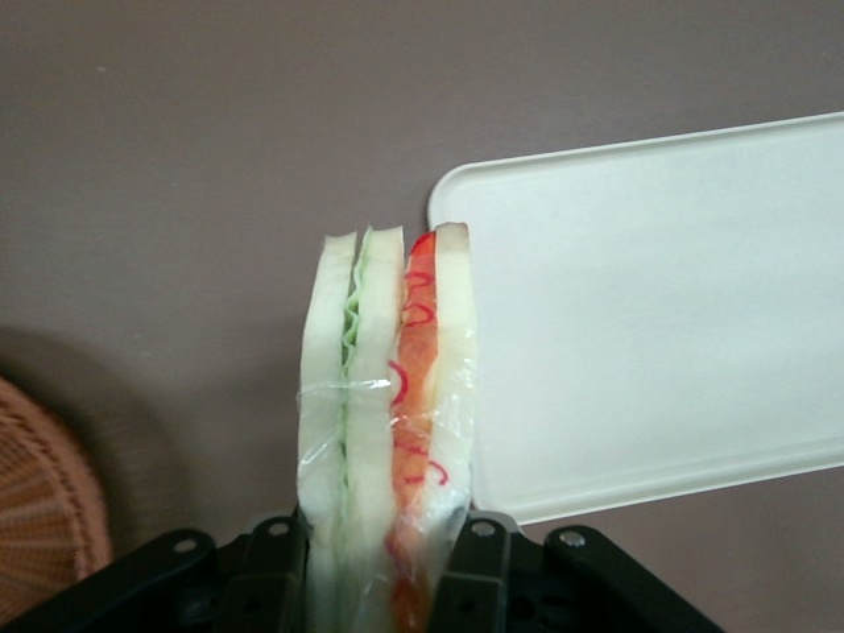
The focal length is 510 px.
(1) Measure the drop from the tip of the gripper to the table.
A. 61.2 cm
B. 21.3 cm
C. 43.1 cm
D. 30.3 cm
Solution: B
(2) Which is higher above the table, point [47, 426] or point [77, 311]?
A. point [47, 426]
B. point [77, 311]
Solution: A
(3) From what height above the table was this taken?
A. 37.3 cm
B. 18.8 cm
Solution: A
